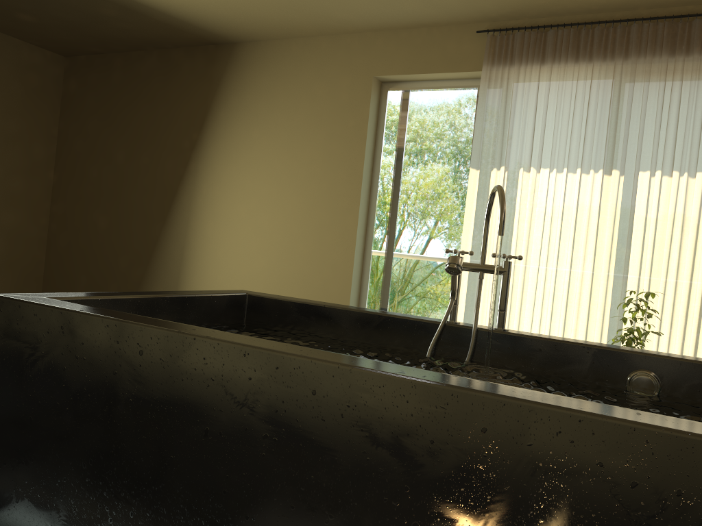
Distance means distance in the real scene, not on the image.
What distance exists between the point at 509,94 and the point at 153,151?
3309 mm

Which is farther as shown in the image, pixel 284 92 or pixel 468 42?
pixel 284 92

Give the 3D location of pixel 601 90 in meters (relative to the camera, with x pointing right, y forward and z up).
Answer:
(1.60, 3.89, 1.04)

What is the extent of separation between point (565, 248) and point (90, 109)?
4.76 meters

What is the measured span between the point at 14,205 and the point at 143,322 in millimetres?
5446

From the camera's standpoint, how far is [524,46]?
411 cm

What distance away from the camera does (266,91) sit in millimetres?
5120

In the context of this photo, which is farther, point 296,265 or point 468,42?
point 296,265

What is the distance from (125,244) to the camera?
5.79m

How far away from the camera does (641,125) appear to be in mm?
3760

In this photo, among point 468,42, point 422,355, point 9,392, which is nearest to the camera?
point 9,392

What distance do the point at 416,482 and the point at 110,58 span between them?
6016 millimetres

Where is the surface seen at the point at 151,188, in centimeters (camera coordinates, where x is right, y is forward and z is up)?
(-186, 566, 61)

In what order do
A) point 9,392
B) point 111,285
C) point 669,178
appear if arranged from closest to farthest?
point 9,392 → point 669,178 → point 111,285

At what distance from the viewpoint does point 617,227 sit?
3796 millimetres

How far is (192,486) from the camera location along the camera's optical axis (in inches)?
49.2

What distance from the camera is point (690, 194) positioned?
3.62 metres

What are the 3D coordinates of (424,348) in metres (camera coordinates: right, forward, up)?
(0.25, 2.06, -0.32)

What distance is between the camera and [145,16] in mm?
4867

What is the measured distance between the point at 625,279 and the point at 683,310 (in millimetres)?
364

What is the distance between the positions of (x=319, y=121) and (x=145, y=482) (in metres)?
3.89

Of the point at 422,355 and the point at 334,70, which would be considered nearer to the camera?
the point at 422,355

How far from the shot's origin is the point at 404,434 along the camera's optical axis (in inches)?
41.1
